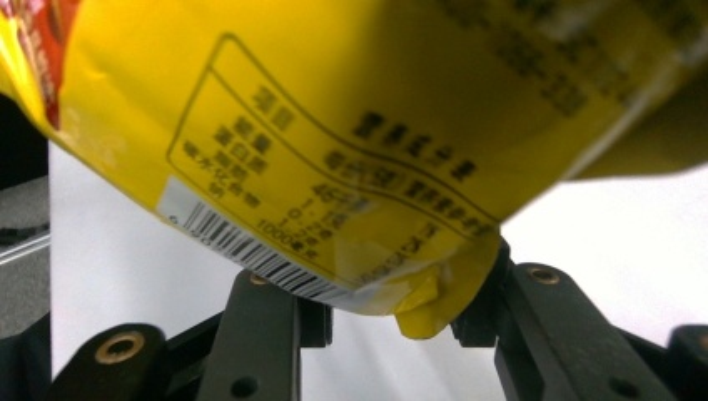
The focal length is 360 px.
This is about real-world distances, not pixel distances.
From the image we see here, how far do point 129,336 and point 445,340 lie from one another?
0.362 feet

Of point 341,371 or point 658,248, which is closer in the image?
point 341,371

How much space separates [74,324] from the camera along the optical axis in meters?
0.156

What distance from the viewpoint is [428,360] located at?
0.438 feet

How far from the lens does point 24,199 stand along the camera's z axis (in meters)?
1.080

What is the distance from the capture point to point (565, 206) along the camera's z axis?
6.86 inches

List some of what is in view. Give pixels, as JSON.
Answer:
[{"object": "yellow pouch", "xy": [334, 107]}]

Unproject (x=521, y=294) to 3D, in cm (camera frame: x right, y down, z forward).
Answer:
(3.2, 1.8, 6.8)

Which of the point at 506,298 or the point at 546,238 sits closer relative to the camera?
the point at 506,298

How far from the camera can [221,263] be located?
0.562 ft

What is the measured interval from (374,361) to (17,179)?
1.289 m

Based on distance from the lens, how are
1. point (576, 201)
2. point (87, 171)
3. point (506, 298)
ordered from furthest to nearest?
1. point (87, 171)
2. point (576, 201)
3. point (506, 298)

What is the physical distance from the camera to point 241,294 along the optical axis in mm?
68

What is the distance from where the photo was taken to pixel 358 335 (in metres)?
0.142

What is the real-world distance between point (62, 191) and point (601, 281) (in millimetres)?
286

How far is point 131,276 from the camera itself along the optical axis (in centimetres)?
17.0

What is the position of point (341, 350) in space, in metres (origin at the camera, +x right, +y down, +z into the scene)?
(-0.004, 0.057, 0.139)

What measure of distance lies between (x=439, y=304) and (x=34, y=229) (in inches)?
52.55
